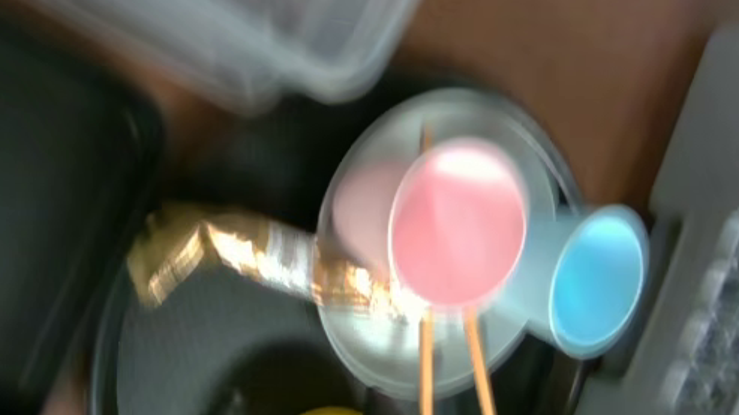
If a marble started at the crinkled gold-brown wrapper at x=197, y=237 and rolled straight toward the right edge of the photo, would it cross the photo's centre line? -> Yes
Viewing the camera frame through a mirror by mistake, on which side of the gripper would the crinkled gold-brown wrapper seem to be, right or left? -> Right
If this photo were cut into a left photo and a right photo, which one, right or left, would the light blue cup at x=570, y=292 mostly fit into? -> Right
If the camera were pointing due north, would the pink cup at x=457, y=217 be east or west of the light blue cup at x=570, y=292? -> West
